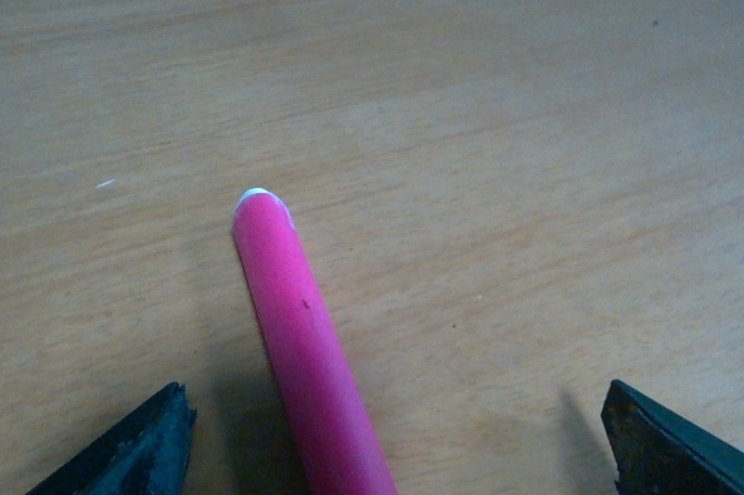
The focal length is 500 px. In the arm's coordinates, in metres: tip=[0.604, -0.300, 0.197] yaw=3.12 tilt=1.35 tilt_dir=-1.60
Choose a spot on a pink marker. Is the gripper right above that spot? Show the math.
Pink marker: pixel (320, 401)
Going straight down, the gripper lands at: (382, 434)
Error right in the picture: about -0.014 m
Error up in the picture: about -0.001 m
Picture right, in the arm's axes = (cos(yaw), sin(yaw)) = (cos(3.12), sin(3.12)) = (-1.000, 0.022)
Picture up, in the arm's axes = (-sin(yaw), cos(yaw)) = (-0.022, -1.000)
Move = error right * picture right + error up * picture up = -0.014 * (-1.000, 0.022) + (-0.001) * (-0.022, -1.000) = (0.014, 0.001) m
Goal = tip + move = (0.604, -0.300) + (0.014, 0.001) = (0.618, -0.299) m
Distance to move = sqrt(0.014^2 + 0.001^2) = 0.014 m
Lined up (within 0.02 m)? 0.014 < 0.02, so yes
